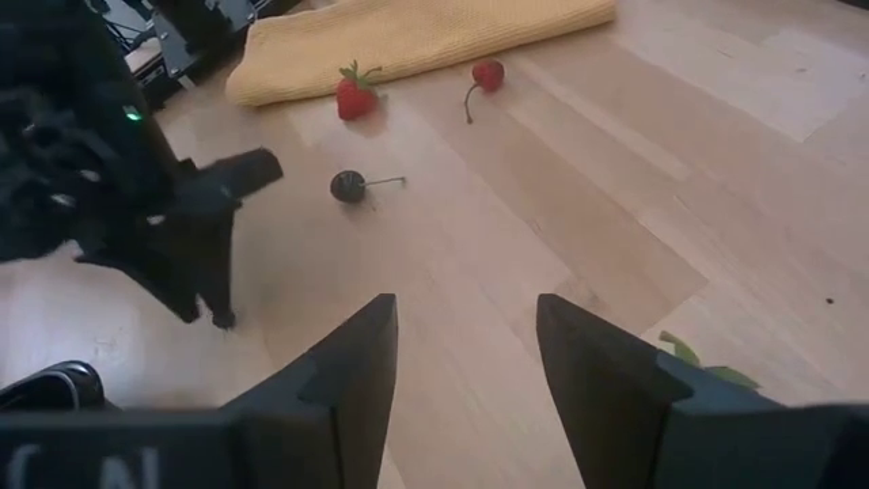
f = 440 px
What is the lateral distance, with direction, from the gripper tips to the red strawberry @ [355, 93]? Left by 78 millimeters.
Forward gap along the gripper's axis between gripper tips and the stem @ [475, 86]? ~285 millimeters.
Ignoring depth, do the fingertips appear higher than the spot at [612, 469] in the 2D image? Yes.
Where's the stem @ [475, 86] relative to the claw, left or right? Right.
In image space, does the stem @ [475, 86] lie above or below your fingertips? Above.
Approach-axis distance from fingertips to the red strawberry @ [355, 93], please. ~301 millimeters.
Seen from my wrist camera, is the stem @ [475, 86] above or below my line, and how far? Up by 52 millimeters.
